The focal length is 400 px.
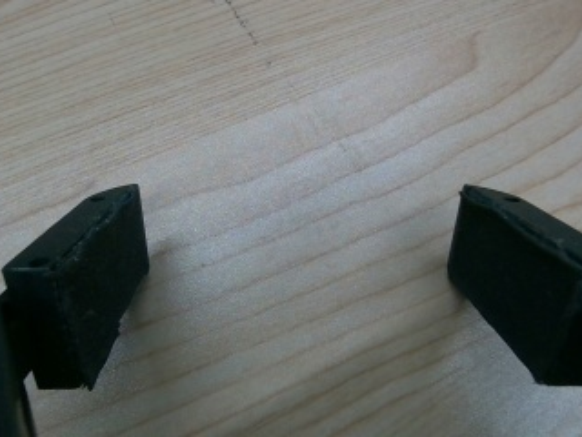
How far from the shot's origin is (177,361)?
0.313 ft

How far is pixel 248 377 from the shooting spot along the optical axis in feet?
0.31

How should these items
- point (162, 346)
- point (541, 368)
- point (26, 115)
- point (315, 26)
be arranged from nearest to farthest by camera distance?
point (541, 368), point (162, 346), point (26, 115), point (315, 26)

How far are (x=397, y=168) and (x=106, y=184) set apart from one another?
0.09 metres

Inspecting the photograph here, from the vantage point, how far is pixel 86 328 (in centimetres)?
6.8

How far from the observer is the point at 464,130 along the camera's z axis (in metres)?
0.13

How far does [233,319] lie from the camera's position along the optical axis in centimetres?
10.0

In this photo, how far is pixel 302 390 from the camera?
9.5 cm

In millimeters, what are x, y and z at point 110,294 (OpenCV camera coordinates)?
(-36, 15, 76)

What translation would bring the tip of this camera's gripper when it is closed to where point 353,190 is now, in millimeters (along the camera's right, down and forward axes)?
(14, -10, 5)

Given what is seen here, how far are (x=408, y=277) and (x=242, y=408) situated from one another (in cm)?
5.4

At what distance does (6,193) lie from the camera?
109mm

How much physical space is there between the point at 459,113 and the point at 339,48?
0.05m

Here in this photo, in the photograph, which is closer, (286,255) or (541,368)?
(541,368)

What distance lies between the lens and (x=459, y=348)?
102 mm

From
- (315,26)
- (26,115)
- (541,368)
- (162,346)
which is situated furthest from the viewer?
(315,26)

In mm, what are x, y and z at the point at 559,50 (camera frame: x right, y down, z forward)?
(95, -60, 143)

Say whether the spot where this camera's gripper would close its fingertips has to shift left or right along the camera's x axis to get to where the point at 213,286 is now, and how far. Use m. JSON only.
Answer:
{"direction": "left", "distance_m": 0.025}

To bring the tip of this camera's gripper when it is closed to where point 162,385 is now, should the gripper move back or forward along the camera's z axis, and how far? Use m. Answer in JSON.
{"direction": "back", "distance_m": 0.019}

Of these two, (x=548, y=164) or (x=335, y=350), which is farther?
(x=548, y=164)

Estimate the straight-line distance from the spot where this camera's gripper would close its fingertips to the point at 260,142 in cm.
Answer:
3.0

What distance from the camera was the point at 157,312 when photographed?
100 millimetres

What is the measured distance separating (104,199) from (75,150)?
43mm

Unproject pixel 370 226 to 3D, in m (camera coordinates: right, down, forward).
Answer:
(0.022, 0.002, 0.113)

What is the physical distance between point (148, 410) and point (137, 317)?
2.2 cm

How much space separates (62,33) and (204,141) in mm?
68
